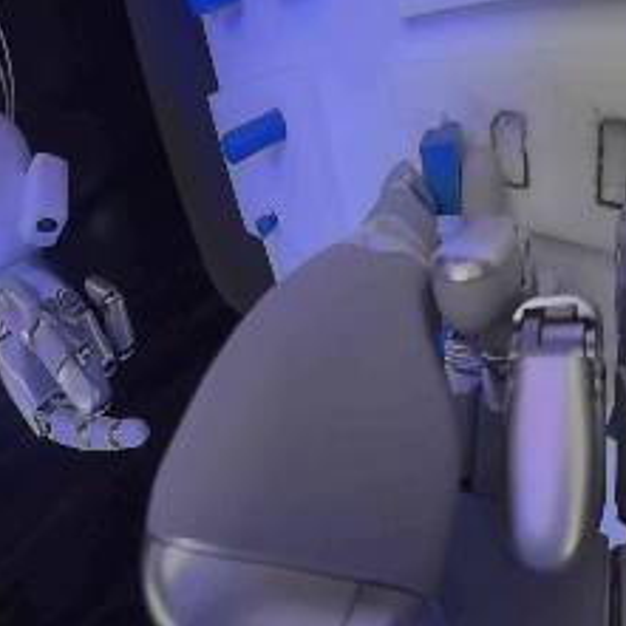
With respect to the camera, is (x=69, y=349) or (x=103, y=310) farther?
(x=103, y=310)

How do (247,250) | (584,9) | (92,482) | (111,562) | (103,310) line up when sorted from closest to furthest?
(584,9)
(103,310)
(247,250)
(111,562)
(92,482)

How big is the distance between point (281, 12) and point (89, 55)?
684 mm

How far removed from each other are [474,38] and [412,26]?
0.030 meters

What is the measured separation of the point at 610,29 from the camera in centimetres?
7.3

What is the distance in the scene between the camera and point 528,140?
0.106m

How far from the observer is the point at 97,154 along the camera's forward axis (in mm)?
768

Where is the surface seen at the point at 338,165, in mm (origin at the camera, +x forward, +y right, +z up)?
(216, 13, 68)

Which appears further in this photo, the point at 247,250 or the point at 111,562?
the point at 111,562

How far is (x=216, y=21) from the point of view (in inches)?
10.47

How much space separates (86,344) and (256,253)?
0.718 ft

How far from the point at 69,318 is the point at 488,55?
0.986ft

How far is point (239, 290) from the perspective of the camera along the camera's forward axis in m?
0.603

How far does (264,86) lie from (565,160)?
184 mm

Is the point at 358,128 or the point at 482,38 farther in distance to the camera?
the point at 358,128

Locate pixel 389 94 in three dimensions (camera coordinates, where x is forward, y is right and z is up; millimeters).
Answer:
(157, 32, 78)

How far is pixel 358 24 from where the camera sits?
0.154 meters

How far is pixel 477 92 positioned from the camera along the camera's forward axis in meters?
0.115

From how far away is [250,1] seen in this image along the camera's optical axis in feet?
0.709

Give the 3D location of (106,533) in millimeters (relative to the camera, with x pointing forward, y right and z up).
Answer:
(809, -499, -411)

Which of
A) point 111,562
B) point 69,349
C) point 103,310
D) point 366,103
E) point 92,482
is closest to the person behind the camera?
point 366,103

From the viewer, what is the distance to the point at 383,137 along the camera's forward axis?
17.3 centimetres

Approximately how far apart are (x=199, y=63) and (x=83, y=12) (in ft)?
1.631
